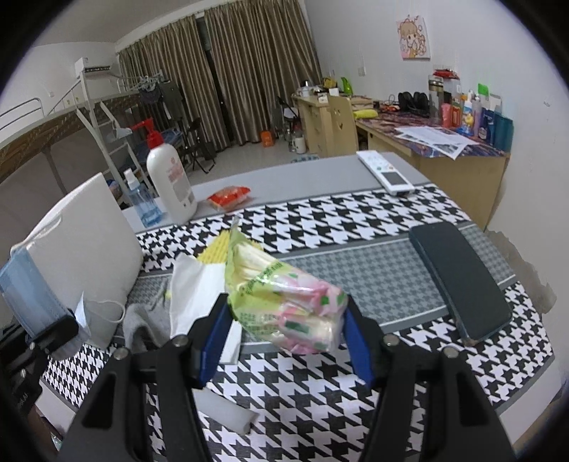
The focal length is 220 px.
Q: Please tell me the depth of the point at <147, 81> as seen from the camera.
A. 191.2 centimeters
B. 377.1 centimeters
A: A.
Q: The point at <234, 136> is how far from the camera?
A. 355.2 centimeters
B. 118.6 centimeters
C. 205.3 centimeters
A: A.
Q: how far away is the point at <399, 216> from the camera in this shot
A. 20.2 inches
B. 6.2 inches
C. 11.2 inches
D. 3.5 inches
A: C.
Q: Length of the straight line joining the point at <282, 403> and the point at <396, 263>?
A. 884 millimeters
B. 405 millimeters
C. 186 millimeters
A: C.
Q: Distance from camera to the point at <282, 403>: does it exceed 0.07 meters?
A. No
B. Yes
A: B.
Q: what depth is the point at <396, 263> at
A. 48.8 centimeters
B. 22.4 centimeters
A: B.
